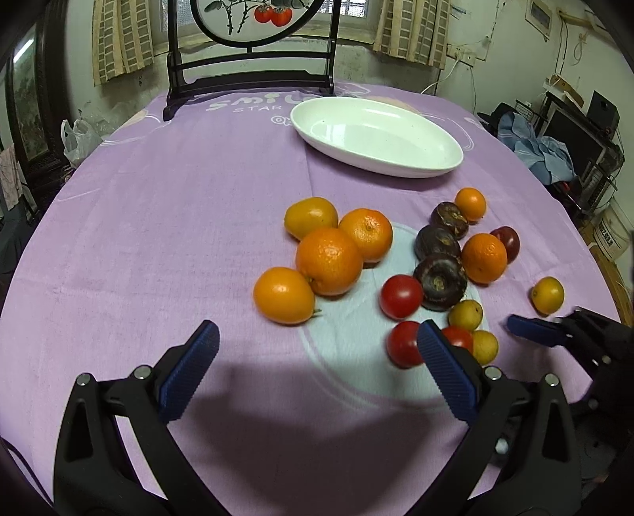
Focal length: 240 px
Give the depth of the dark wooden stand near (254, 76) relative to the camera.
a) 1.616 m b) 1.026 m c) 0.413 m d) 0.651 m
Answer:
c) 0.413 m
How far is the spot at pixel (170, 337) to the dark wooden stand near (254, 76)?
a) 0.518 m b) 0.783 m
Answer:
a) 0.518 m
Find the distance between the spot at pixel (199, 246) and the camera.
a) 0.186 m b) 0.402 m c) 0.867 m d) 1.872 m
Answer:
a) 0.186 m
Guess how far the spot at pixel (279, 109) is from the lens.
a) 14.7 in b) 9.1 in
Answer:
a) 14.7 in
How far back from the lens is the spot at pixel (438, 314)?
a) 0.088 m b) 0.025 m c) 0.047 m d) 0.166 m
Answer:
d) 0.166 m
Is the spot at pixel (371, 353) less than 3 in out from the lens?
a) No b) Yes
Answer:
a) No
